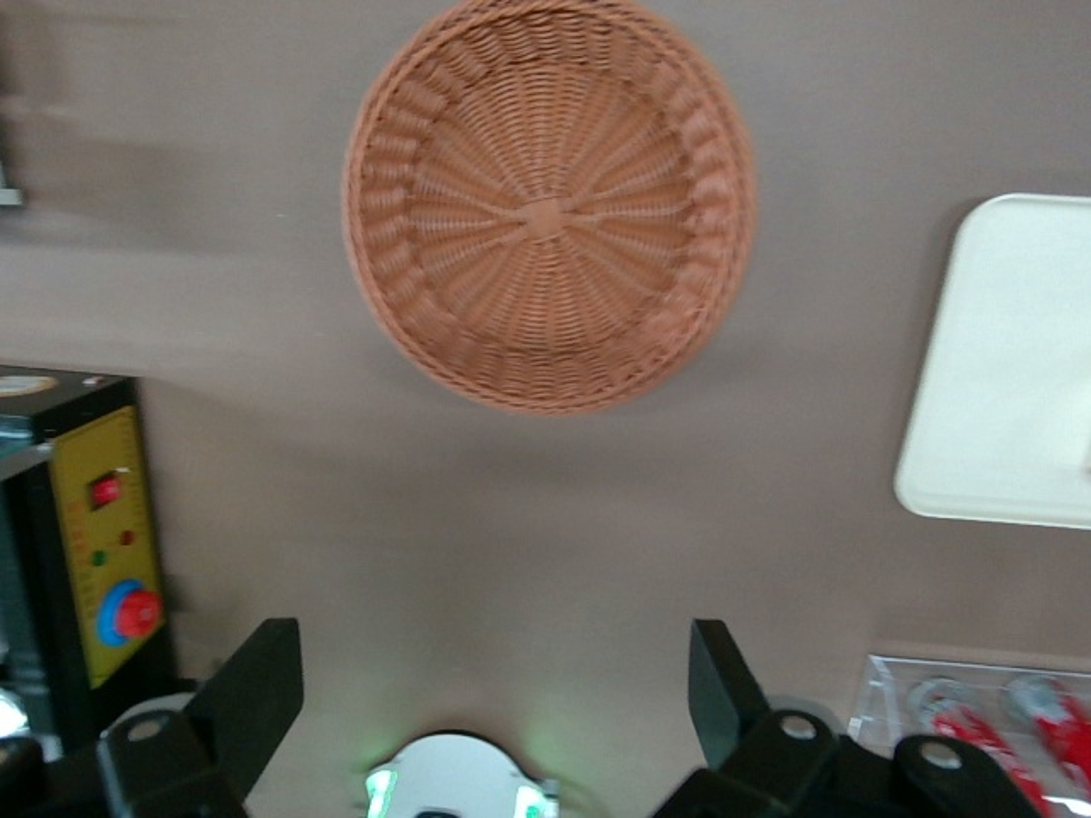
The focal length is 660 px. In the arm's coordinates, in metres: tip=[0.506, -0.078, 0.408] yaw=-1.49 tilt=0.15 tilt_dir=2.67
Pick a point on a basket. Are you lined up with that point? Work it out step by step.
Basket: pixel (546, 201)
Where the gripper would land: (569, 343)
Offset right in the image ≈ -0.017 m
Offset up in the image ≈ 0.111 m
Image right, in the arm's axes = (cos(yaw), sin(yaw)) = (cos(-1.49), sin(-1.49)) = (0.081, -0.997)
Image up, in the arm's axes = (-sin(yaw), cos(yaw)) = (0.997, 0.081)
Move = offset right × image right + offset up × image up = -0.017 × (0.081, -0.997) + 0.111 × (0.997, 0.081) = (0.109, 0.026) m
New position = tip + move = (0.506, -0.078) + (0.109, 0.026) = (0.615, -0.052) m
Distance to move = √(0.109² + 0.026²) = 0.112 m
Lined up (within 0.02 m)? 0.112 ≥ 0.02, so no
